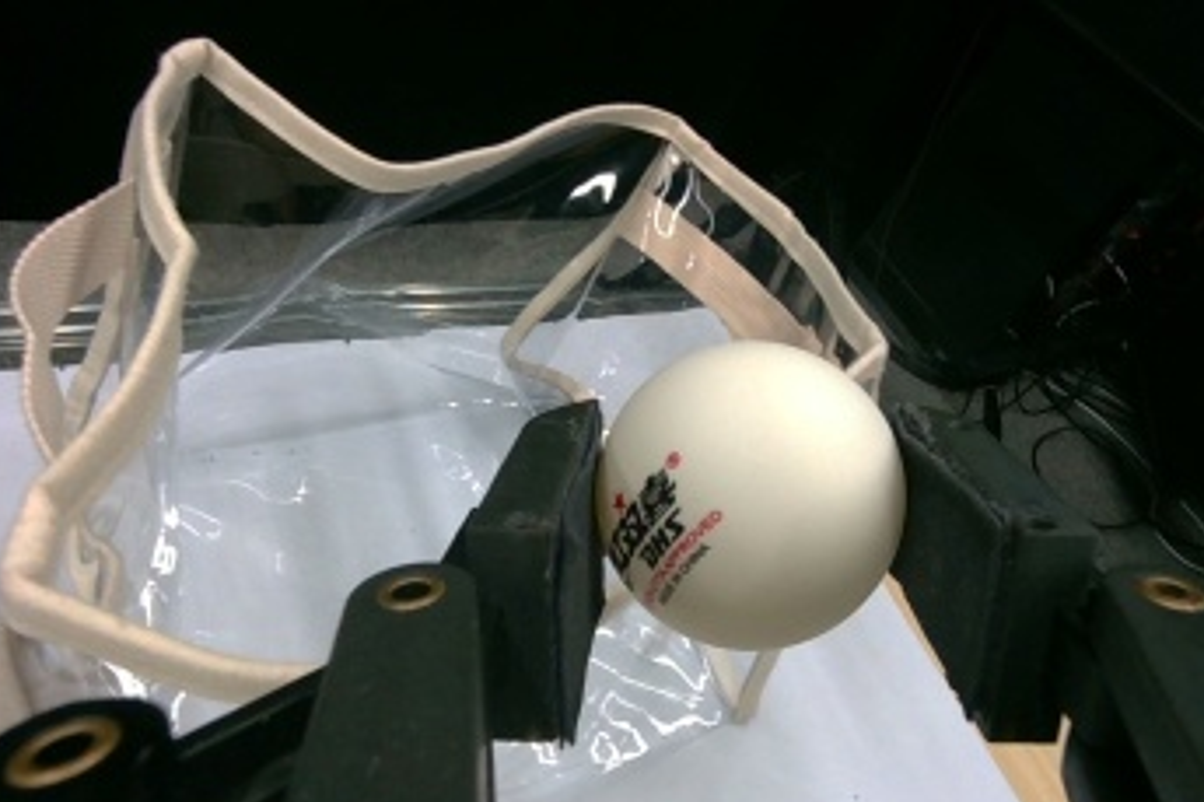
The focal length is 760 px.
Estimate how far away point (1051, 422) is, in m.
1.681
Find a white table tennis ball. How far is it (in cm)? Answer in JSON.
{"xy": [750, 492], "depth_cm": 8.3}
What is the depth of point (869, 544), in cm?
8.7
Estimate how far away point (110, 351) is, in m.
0.286
